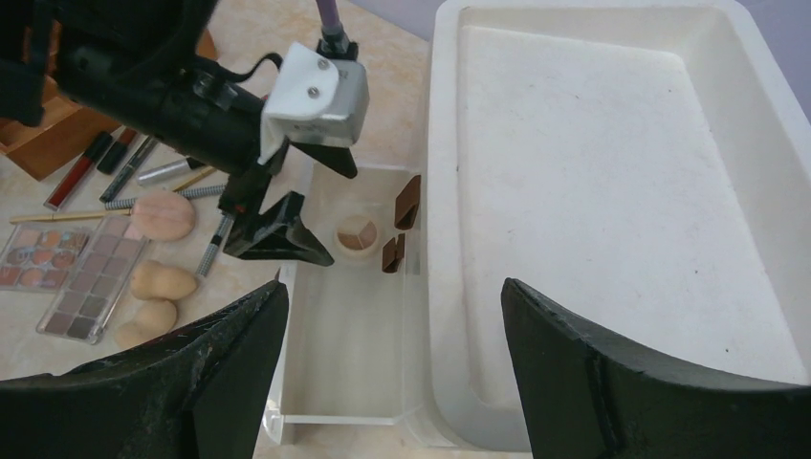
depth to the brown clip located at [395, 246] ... 32 centimeters
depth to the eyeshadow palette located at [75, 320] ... 39 centimeters
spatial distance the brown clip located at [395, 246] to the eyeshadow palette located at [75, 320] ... 32 centimeters
